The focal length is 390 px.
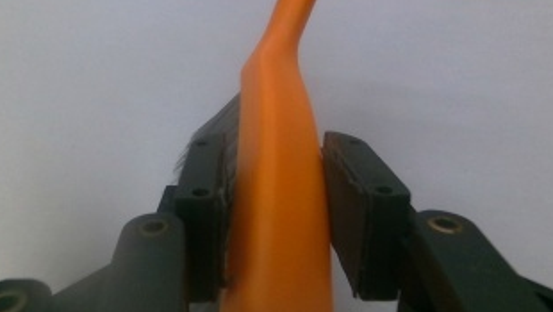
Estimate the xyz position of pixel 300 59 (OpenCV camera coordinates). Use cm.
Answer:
(1.5, -6.3, 25.2)

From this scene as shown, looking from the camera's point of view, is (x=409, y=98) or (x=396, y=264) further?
(x=409, y=98)

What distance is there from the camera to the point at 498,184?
18.3 cm

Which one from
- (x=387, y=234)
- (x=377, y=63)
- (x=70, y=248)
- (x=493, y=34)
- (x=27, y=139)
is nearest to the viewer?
(x=387, y=234)

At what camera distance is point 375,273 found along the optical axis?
7.9 centimetres

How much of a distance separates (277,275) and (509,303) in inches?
1.48

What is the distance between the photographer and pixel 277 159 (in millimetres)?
94

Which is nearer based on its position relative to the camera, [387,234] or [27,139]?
[387,234]

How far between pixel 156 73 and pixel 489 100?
196mm

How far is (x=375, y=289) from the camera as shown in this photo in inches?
3.17

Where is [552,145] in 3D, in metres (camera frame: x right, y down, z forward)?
(0.133, -0.006, 0.200)

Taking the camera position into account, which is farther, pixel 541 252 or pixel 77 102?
pixel 77 102

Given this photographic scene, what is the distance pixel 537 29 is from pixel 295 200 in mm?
272

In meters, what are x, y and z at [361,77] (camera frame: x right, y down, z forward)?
(0.051, -0.048, 0.239)

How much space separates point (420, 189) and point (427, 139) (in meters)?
0.034

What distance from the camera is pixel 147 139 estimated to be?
200 millimetres

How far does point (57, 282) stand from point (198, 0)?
246 millimetres

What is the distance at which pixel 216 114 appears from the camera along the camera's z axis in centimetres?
21.2

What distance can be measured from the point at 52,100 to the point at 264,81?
0.537 ft

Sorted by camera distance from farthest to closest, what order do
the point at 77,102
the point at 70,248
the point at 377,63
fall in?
the point at 377,63
the point at 77,102
the point at 70,248

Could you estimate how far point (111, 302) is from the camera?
51 millimetres

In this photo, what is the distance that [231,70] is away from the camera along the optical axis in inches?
9.61

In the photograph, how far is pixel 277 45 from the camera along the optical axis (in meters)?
0.149
